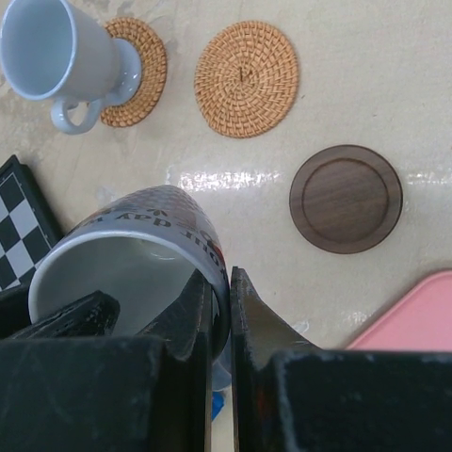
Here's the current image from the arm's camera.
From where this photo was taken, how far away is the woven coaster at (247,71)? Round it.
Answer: Close to 13 inches.
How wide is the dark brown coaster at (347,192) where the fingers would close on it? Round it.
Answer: 3 inches wide.
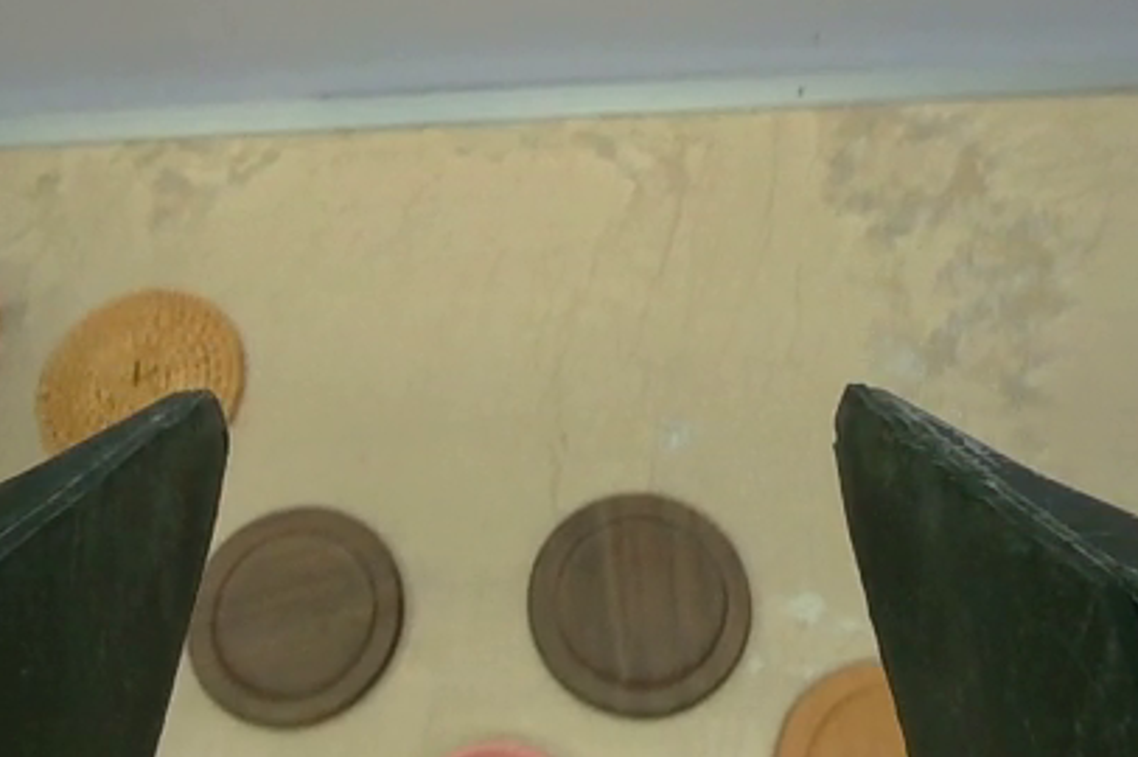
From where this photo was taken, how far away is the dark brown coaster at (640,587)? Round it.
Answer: Close to 18 inches.
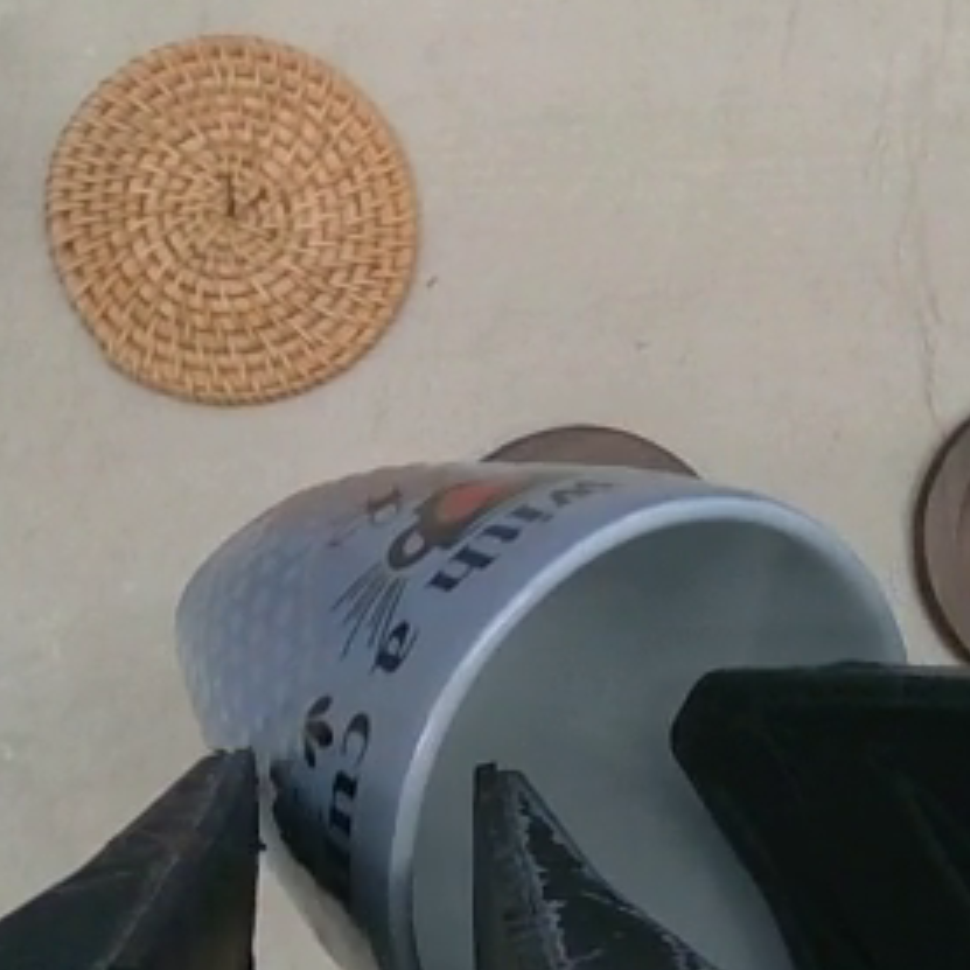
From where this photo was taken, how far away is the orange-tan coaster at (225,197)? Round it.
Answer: Close to 14 inches.
